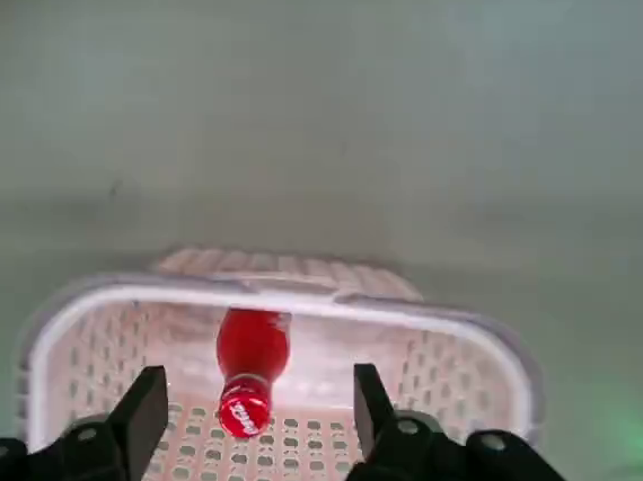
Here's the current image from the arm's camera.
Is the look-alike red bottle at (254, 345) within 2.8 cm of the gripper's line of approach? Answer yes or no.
no

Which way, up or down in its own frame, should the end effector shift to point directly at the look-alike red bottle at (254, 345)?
down

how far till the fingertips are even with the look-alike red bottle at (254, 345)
5.5 in

